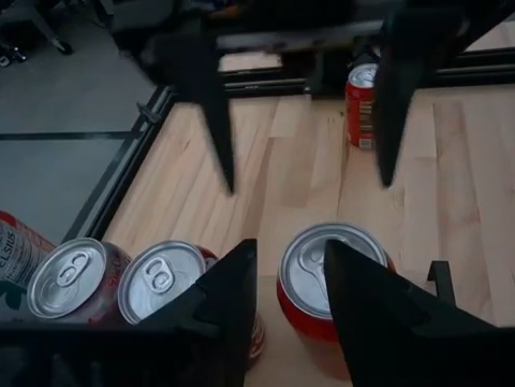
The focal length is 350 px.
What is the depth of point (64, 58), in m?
3.194
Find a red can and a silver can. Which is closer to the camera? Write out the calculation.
Red can: at (361, 76), depth ~ 48.7 cm
Silver can: at (77, 277), depth ~ 20.9 cm
Compare the depths: 20.9 < 48.7
Closer to the camera: silver can
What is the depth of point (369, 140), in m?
0.535
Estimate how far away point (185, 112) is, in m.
0.747
